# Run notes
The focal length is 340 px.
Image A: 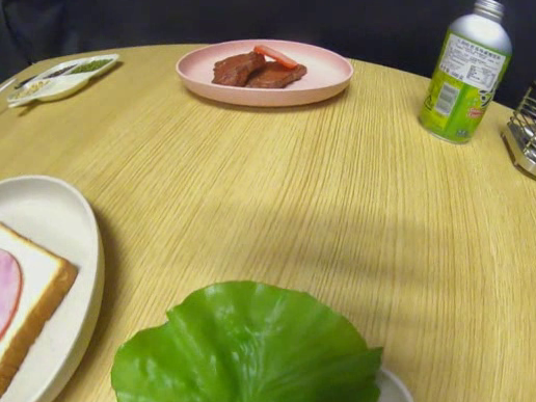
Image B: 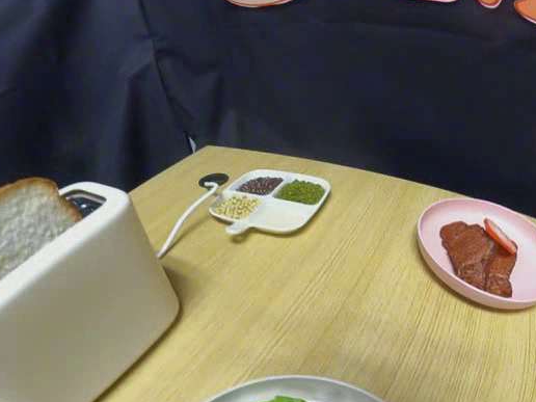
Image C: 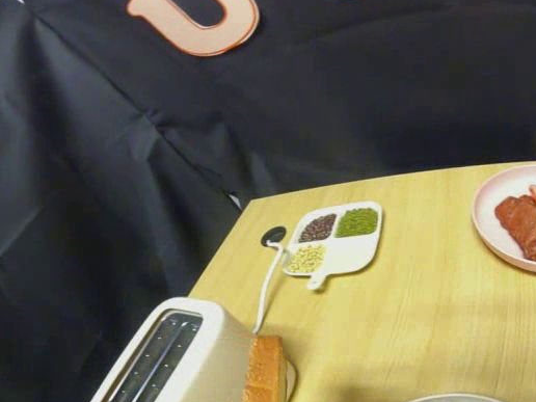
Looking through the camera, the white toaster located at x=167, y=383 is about 221 mm away.
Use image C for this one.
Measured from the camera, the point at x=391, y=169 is 732 mm away.
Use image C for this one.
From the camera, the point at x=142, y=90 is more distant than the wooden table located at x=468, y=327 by 644 mm.
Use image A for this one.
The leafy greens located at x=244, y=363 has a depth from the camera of 129 mm.
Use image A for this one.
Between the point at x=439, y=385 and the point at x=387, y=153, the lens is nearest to the point at x=439, y=385.
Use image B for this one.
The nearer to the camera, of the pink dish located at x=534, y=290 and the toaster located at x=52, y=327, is the toaster.
